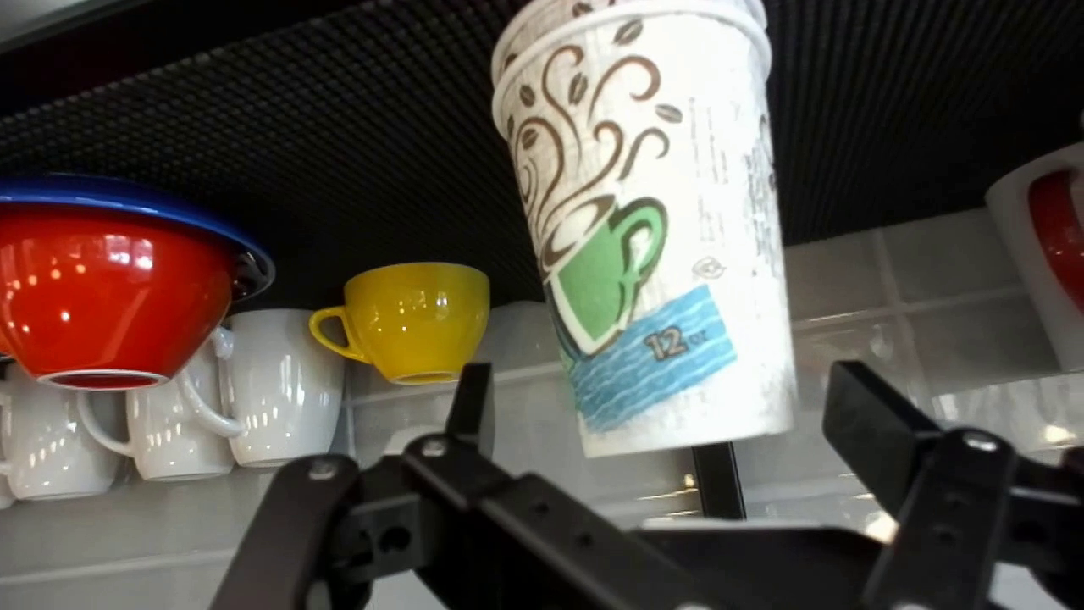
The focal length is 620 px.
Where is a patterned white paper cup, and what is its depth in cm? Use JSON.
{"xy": [660, 253], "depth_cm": 15.6}
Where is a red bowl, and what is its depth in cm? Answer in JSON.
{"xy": [110, 288], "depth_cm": 23.1}
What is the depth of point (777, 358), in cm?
16.1
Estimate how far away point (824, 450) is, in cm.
39.4
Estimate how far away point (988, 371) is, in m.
0.378
